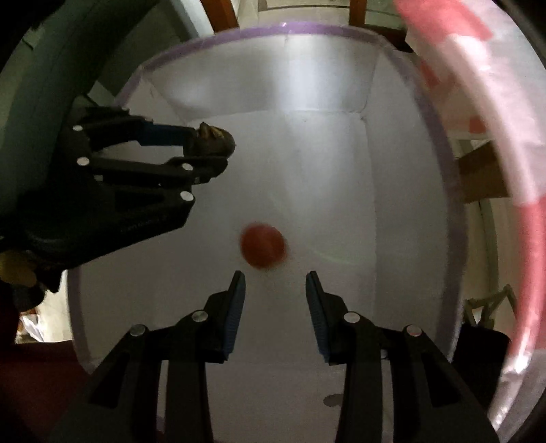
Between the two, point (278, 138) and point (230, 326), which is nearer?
point (230, 326)

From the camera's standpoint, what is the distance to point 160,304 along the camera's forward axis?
0.677 feet

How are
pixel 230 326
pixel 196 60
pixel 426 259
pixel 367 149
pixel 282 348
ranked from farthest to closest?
pixel 367 149 → pixel 282 348 → pixel 196 60 → pixel 426 259 → pixel 230 326

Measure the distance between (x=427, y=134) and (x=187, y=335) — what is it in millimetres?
185

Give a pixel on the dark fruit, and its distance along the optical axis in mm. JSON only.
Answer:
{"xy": [215, 140], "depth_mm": 141}

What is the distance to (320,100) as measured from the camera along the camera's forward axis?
20.5 cm

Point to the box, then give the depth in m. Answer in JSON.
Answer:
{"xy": [341, 191], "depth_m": 0.217}

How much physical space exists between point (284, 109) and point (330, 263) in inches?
7.31

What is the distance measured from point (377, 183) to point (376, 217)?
0.120 feet

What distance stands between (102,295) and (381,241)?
267 millimetres

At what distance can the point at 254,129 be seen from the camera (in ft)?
0.79

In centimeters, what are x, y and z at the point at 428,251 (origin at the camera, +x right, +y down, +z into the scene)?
(10.9, 1.8, 12.0)

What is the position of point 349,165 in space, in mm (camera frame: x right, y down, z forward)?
(84, -69, 220)

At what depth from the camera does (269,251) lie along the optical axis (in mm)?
215

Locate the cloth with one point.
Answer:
(478,85)

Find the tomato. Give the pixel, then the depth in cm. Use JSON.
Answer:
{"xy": [263, 246], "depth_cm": 21.6}

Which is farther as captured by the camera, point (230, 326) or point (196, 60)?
point (196, 60)

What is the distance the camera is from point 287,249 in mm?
215

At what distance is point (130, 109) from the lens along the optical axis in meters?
0.14

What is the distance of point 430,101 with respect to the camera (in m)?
0.10

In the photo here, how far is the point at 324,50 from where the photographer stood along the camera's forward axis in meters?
0.14
